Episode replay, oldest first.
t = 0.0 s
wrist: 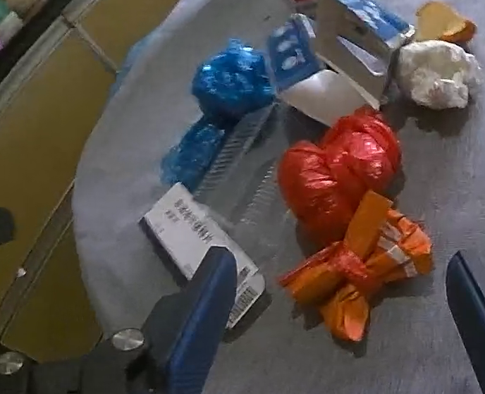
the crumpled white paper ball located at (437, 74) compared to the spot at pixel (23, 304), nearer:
crumpled white paper ball located at (437, 74)
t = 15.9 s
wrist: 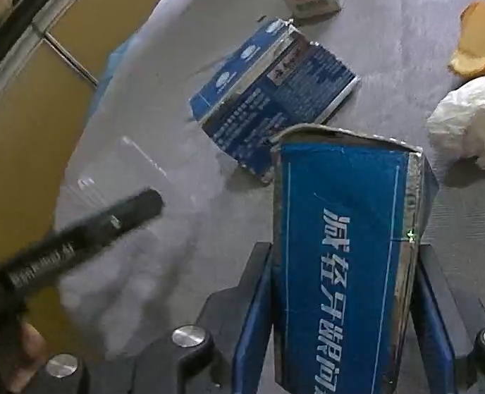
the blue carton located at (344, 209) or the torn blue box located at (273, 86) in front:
blue carton
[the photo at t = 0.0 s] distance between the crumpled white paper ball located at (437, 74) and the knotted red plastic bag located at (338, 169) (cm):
9
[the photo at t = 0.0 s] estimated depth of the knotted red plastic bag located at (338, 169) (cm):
21
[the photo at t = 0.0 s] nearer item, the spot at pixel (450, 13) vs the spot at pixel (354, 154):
spot at pixel (354, 154)
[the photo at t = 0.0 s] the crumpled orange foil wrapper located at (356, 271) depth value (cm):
20
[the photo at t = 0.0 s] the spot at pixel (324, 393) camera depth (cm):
20
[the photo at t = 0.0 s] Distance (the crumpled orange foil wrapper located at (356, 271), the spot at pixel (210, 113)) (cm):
19
